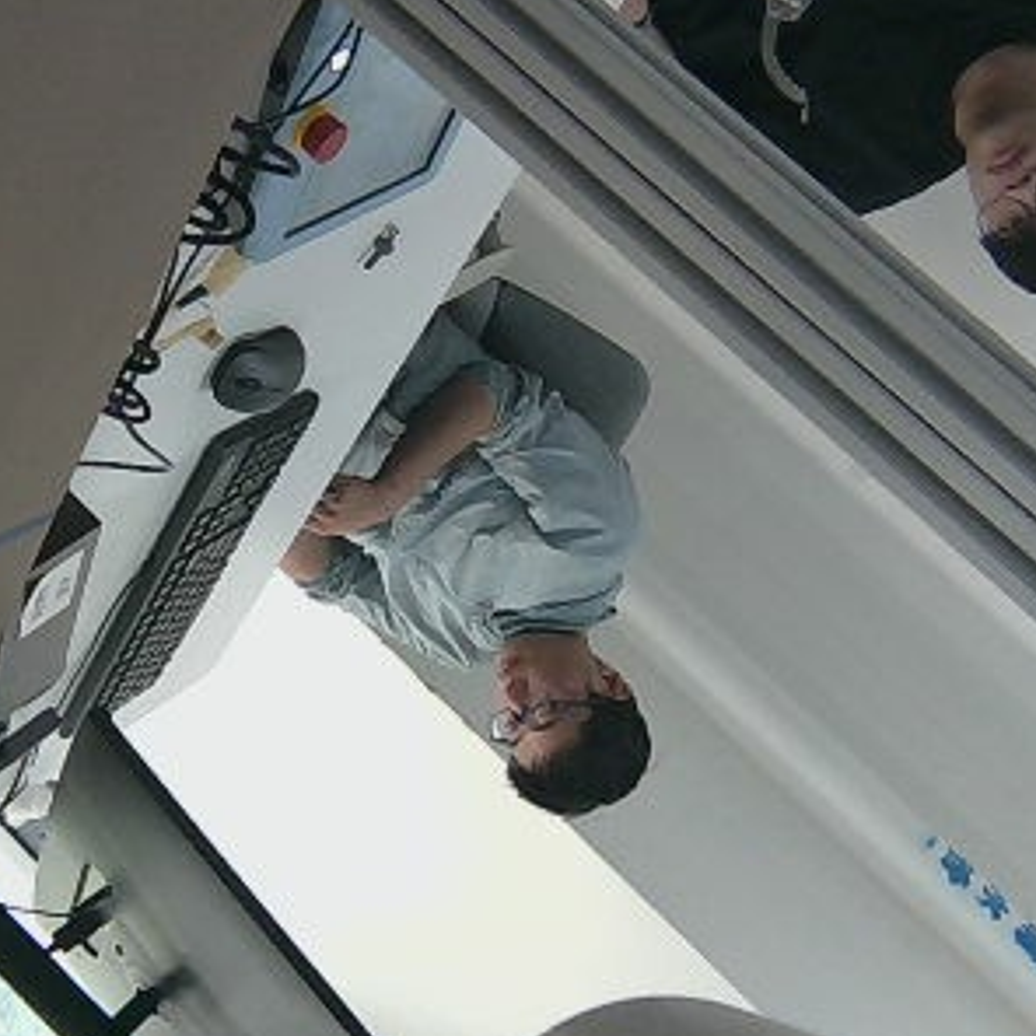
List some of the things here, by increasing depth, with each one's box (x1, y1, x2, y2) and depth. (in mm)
- red emergency stop button: [294, 108, 350, 164]; 968 mm
- black computer mouse: [210, 326, 304, 413]; 1246 mm
- black keyboard: [63, 392, 318, 735]; 1413 mm

